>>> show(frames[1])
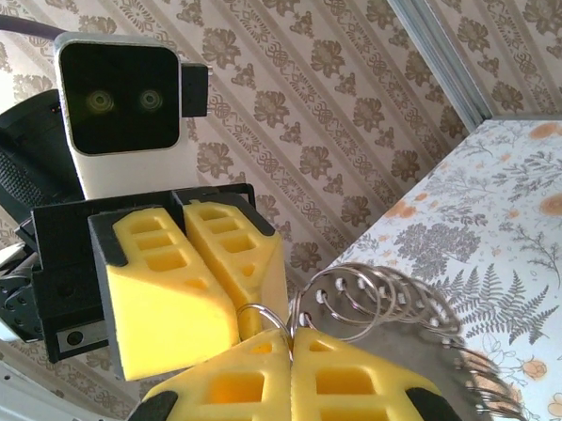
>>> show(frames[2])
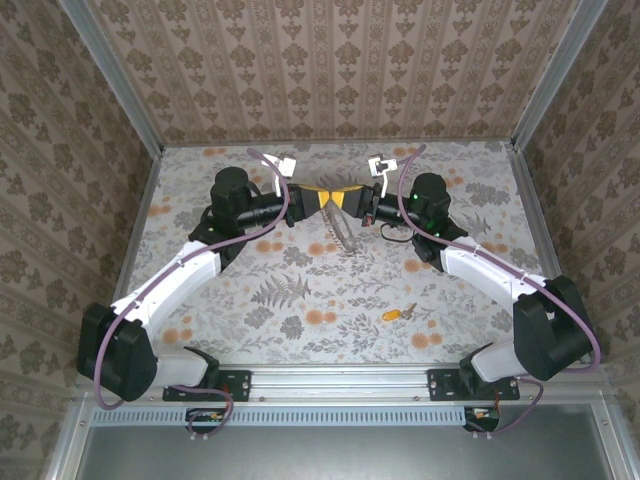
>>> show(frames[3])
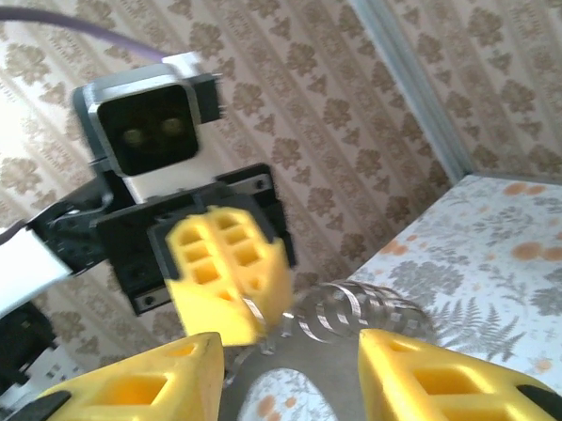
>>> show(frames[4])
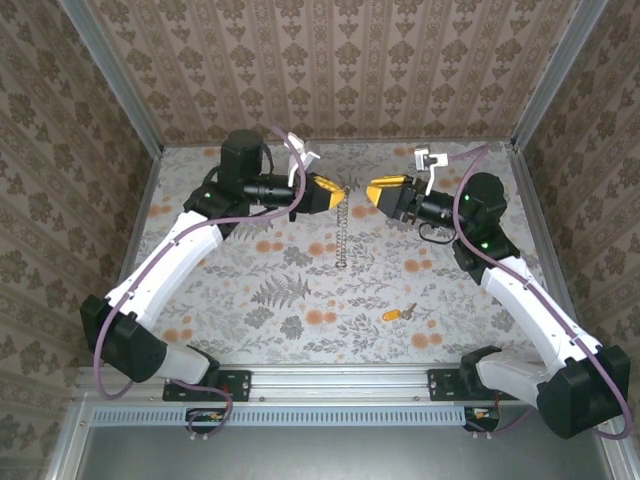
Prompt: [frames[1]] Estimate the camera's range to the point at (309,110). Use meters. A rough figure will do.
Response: 0.70

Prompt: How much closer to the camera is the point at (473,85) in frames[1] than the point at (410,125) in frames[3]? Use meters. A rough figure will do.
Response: 0.13

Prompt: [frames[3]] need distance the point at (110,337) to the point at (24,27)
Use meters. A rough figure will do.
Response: 0.60

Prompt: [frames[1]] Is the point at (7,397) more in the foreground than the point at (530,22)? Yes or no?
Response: yes

